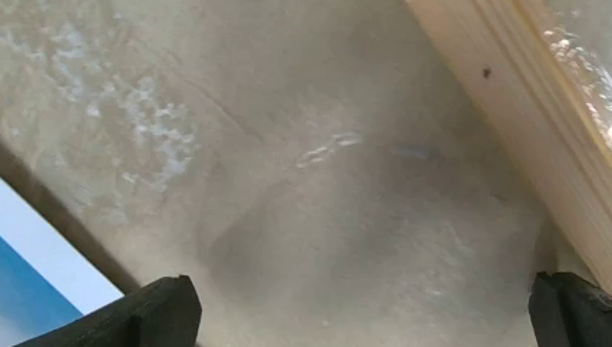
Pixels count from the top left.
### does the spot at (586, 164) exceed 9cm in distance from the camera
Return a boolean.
True

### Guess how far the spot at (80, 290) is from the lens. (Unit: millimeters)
Roughly 171mm

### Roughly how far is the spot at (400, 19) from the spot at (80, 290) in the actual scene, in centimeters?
Roughly 10.9cm

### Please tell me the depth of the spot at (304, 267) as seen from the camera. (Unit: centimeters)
Roughly 15.8cm

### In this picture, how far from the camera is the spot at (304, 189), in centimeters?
Roughly 14.8cm

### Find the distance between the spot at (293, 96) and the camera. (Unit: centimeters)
Roughly 13.9cm

